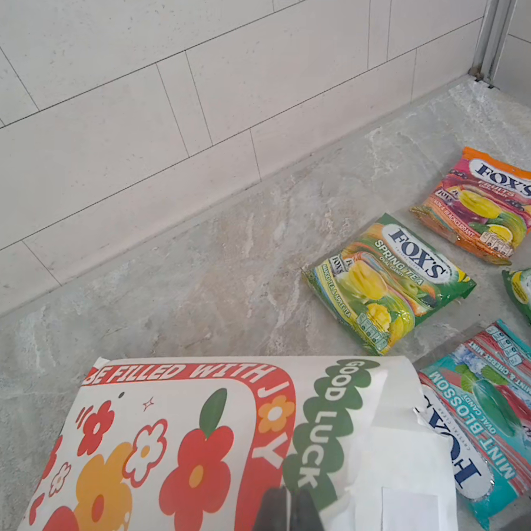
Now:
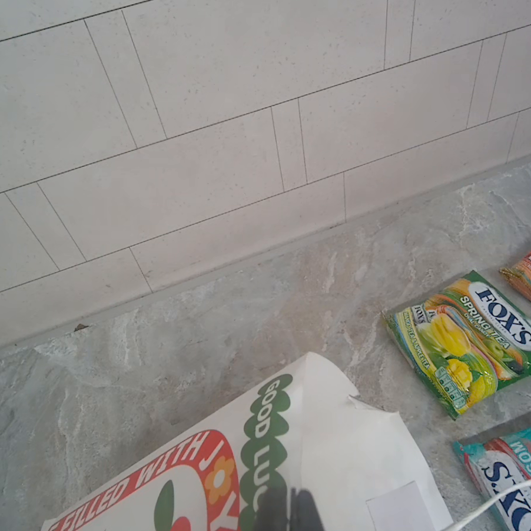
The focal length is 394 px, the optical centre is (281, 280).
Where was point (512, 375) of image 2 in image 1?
[427, 309]
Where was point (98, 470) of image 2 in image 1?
[19, 486]
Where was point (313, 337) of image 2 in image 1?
[237, 305]
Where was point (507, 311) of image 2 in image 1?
[419, 249]
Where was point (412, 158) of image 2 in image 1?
[319, 106]
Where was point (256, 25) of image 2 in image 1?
out of view
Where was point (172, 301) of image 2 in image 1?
[82, 292]
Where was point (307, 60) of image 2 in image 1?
[188, 7]
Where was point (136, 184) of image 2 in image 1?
[13, 168]
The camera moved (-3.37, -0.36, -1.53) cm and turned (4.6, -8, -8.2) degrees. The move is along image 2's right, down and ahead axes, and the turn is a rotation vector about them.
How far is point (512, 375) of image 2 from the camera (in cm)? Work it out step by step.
Same point in image 1: (427, 309)
Lens distortion: small, but non-square pixels can throw off triangulation
Estimated depth ≈ 40.3 cm
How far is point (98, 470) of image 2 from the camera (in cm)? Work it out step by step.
Same point in image 1: (19, 486)
Lens distortion: small, but non-square pixels can throw off triangulation
Estimated depth ≈ 42.5 cm
